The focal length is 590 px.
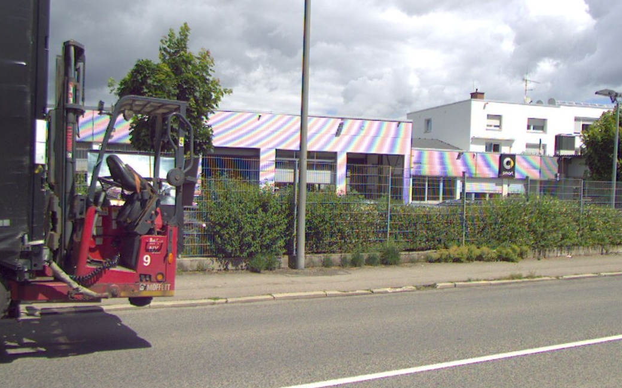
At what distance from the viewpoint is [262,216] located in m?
11.7

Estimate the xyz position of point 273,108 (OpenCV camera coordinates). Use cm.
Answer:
(-244, -521, 3757)

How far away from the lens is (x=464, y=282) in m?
11.4

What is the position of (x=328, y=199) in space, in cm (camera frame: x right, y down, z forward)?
(36, 11, 1282)

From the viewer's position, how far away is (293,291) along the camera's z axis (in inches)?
374

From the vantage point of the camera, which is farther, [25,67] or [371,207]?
[371,207]

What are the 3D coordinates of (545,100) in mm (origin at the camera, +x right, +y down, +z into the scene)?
(22828, -8801, 59867)

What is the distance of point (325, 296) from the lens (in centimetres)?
926

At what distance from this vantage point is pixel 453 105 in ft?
195

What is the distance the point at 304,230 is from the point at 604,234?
36.6ft

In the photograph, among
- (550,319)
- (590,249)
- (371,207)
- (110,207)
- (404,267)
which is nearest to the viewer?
(110,207)

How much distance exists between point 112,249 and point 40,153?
1.31 m

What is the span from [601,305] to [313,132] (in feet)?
98.1

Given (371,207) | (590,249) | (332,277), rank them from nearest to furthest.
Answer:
(332,277) → (371,207) → (590,249)

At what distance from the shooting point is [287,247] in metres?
12.2

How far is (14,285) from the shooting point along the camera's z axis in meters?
5.10

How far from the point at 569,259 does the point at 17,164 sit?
1416cm

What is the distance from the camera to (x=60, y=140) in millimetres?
5735

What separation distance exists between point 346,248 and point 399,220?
180 centimetres

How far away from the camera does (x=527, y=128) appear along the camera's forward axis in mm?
59304

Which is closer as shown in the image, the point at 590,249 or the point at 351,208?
the point at 351,208

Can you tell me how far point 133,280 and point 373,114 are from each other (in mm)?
35391
